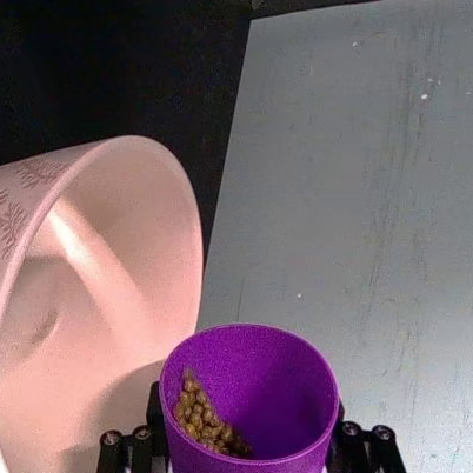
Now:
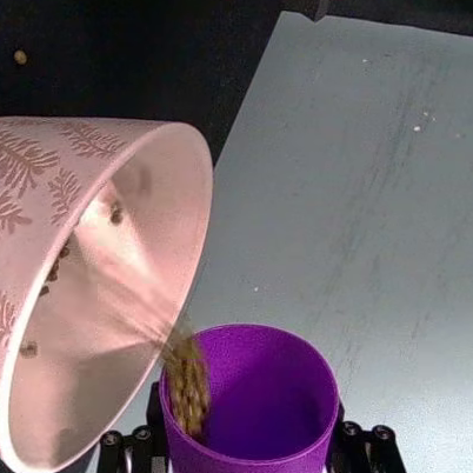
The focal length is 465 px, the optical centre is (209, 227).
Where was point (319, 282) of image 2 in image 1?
[361, 274]
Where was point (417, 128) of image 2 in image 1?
[424, 96]
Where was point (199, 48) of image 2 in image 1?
[169, 70]
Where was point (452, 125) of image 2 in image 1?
[460, 84]
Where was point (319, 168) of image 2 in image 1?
[334, 160]
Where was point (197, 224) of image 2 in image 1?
[187, 235]
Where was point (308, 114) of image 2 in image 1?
[311, 110]
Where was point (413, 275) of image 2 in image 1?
[458, 245]
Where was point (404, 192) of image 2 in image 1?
[427, 163]
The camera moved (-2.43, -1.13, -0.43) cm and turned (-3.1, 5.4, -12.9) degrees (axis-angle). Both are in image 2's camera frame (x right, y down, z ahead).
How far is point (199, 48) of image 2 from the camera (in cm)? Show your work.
Match in image 1: (169, 70)
Lens distortion: small
Without the rotation = (169, 70) rotated by (3.1, -5.4, 12.9) degrees = (164, 30)
Shift in x = 164 - 199 = -35 px
Pixels from centre = 164 - 209 = -45 px
Depth = (focal length · move right - pixels from centre · move ahead) / shift = (465 · (-2.43) - (-45) · (-0.43)) / (-35) = (-1129.95 - 19.35) / (-35) = -1149.3 / (-35) = 32.8 cm
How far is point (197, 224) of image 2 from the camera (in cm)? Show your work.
Match in image 1: (187, 235)
Lens distortion: small
Without the rotation = (187, 235) rotated by (3.1, -5.4, 12.9) degrees = (145, 200)
Shift in x = 145 - 197 = -52 px
Pixels from centre = 145 - 209 = -64 px
Depth = (focal length · move right - pixels from centre · move ahead) / shift = (465 · (-2.43) - (-64) · (-0.43)) / (-52) = (-1129.95 - 27.52) / (-52) = -1157.47 / (-52) = 22.3 cm
